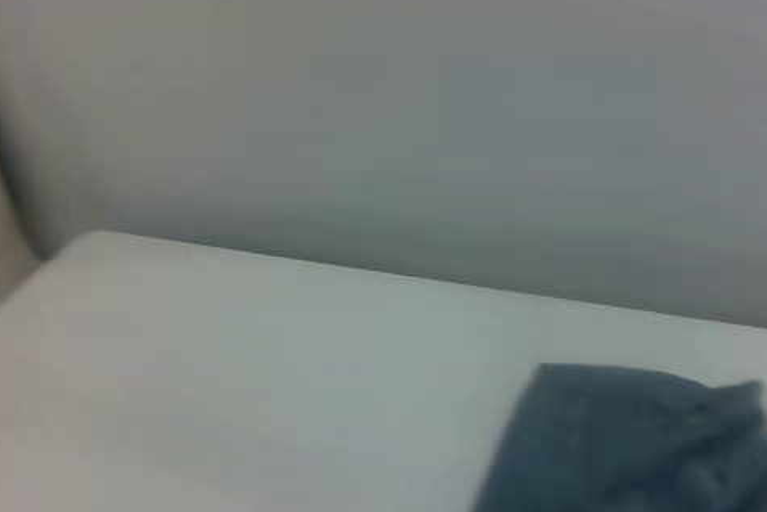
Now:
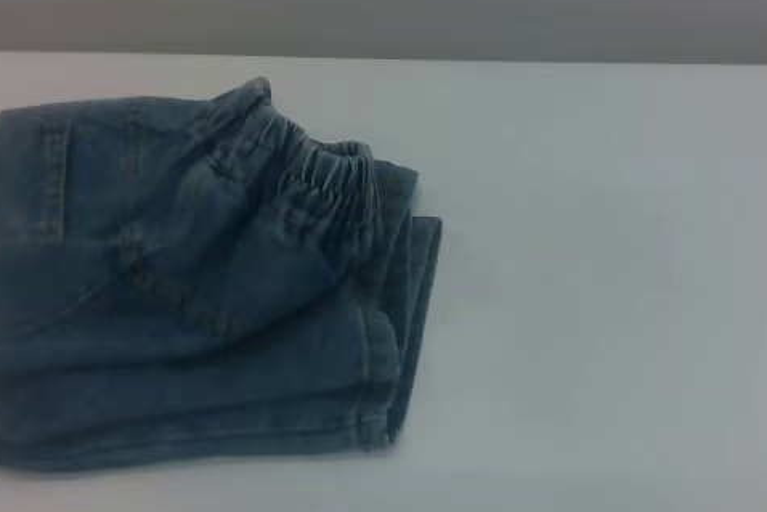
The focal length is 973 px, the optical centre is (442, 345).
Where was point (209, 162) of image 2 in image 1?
[710, 465]
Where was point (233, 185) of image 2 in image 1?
[728, 492]
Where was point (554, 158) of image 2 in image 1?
out of view
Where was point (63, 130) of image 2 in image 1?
[588, 394]
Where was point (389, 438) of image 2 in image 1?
out of view
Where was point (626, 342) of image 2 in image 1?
out of view
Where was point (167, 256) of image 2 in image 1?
out of view
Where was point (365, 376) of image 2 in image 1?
out of view
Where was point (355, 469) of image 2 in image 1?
out of view
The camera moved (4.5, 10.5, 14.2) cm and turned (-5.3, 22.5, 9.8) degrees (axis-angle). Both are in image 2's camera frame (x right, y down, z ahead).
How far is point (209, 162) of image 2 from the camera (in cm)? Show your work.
Match in image 1: (710, 465)
Lens distortion: small
Corrected for the turn = (710, 465) rotated by (5.3, -22.5, -9.8) degrees = (330, 358)
Parallax in y = 358 - 162 = 196 px
Pixels from centre = 358 - 345 = 13 px
Depth = (focal length · move down - pixels from centre · move ahead) / parallax = (973 · 10.5 - 13 · 14.2) / 196 = (10216.5 - 184.6) / 196 = 10031.9 / 196 = 51.2 cm
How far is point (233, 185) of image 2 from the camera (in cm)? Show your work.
Match in image 1: (728, 492)
Lens distortion: small
Corrected for the turn = (728, 492) rotated by (5.3, -22.5, -9.8) degrees = (351, 380)
Parallax in y = 380 - 185 = 195 px
Pixels from centre = 380 - 345 = 35 px
Depth = (focal length · move down - pixels from centre · move ahead) / parallax = (973 · 10.5 - 35 · 14.2) / 195 = (10216.5 - 497) / 195 = 9719.5 / 195 = 49.8 cm
